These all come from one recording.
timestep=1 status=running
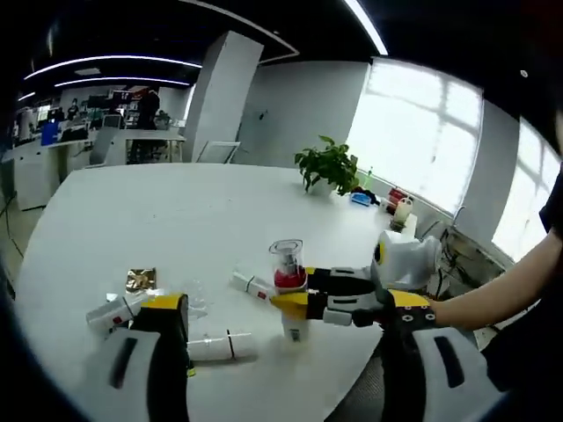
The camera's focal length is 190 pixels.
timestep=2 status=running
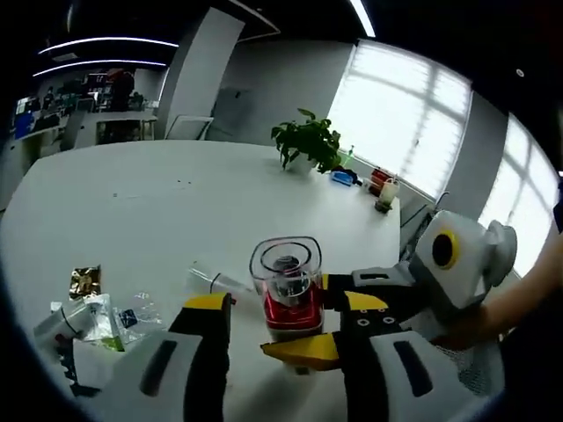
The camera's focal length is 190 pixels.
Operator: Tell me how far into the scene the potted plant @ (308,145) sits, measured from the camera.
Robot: That's 33.1 inches.
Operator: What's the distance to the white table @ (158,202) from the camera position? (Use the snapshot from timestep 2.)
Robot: The camera is 14.2 inches from the white table @ (158,202).
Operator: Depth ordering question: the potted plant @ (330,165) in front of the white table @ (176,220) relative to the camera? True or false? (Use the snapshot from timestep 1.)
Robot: False.
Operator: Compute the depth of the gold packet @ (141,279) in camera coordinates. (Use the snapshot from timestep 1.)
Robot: That's 9.7 inches.
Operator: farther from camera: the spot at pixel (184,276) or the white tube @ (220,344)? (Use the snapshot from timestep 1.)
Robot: That would be the spot at pixel (184,276).
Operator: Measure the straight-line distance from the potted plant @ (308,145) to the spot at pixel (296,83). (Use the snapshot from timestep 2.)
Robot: Around 86.3 inches, point to point.
